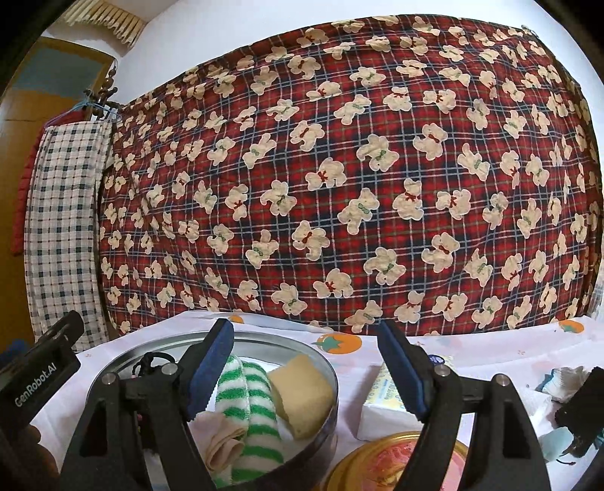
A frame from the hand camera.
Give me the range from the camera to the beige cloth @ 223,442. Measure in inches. 4.9 inches
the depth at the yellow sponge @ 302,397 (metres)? 0.167 metres
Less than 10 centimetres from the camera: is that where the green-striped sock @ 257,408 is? no
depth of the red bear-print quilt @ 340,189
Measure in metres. 0.409 metres
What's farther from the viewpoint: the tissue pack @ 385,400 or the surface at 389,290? the surface at 389,290
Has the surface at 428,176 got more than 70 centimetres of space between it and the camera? no
